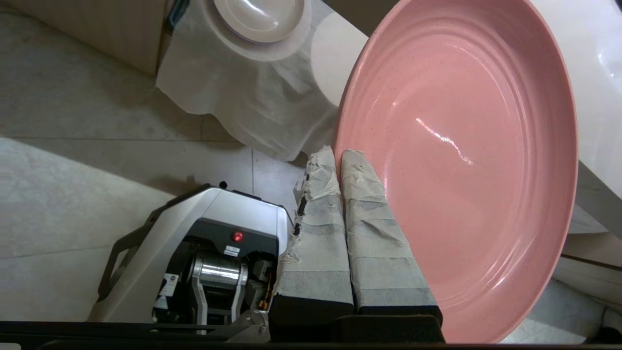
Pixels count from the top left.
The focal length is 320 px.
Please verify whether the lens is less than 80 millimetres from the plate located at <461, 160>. No.
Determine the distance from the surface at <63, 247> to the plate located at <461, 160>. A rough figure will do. 1110 millimetres.
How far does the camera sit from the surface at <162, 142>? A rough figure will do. 1018 millimetres.
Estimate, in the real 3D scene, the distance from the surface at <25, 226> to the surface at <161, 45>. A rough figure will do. 657 millimetres.
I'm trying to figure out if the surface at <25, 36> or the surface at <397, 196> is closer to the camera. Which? The surface at <397, 196>.
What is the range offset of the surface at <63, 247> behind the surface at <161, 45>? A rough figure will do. 228 millimetres.
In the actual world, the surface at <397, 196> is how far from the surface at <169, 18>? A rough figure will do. 605 millimetres.
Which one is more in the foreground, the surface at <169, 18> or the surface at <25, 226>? The surface at <169, 18>.
